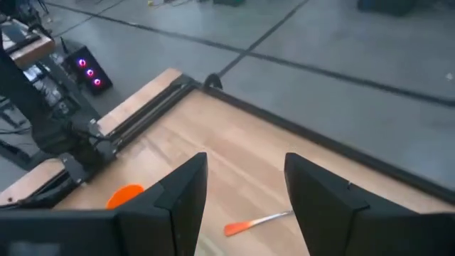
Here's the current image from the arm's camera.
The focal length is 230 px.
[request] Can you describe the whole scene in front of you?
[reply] You are looking over a light wooden tabletop with black rails along its edges, and your two dark gripper fingers are in the foreground. A rounded orange object and a thin item with an orange end are on the table. Beyond it is a grey floor with dark lines, and a black device with glowing pink lights is at the left.
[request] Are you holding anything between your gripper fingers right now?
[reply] No, your gripper is open and nothing is held between its fingers.
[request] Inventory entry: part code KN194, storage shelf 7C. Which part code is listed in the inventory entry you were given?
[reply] The part code listed is KN194.
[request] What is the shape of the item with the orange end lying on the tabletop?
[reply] Long and thin
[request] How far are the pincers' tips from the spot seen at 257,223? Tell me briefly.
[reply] The fingertips are 36.9cm from the spot seen at 257,223.
